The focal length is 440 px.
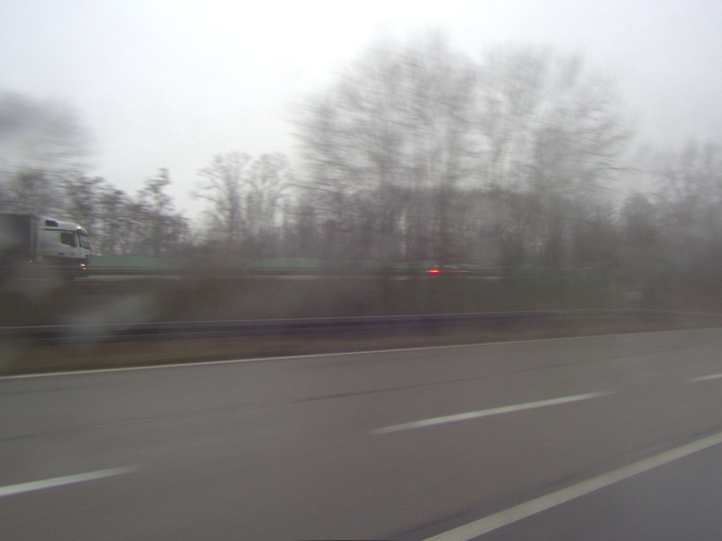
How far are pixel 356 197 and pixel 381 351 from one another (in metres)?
10.6

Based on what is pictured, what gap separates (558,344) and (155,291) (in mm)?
16805

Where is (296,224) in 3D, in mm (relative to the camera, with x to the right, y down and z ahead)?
(-2809, -1911, 19256)

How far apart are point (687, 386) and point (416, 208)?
1746 centimetres

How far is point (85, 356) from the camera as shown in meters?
7.19

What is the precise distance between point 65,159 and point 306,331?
15.7 m

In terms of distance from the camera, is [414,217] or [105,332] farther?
[414,217]

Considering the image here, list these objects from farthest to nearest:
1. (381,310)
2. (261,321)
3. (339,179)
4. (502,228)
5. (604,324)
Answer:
(502,228) → (339,179) → (604,324) → (381,310) → (261,321)

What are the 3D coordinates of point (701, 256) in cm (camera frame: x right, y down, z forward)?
(1734, -69, 2305)

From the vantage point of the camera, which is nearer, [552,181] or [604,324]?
[604,324]

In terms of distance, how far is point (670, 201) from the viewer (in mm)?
35099

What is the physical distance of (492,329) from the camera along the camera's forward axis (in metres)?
11.0

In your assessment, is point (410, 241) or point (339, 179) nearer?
point (339, 179)

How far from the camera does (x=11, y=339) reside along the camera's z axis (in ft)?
22.4

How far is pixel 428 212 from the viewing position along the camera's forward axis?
760 inches

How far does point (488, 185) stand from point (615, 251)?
314 inches

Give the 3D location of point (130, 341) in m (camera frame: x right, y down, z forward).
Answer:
(-4.16, 1.23, 7.91)

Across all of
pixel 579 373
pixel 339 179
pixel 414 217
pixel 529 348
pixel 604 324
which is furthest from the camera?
pixel 414 217

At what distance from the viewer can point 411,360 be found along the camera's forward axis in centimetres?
759

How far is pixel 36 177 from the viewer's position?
1816 cm

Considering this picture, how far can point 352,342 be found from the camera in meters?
9.05

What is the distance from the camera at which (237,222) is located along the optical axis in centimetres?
2121

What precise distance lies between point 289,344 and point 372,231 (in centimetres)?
1467
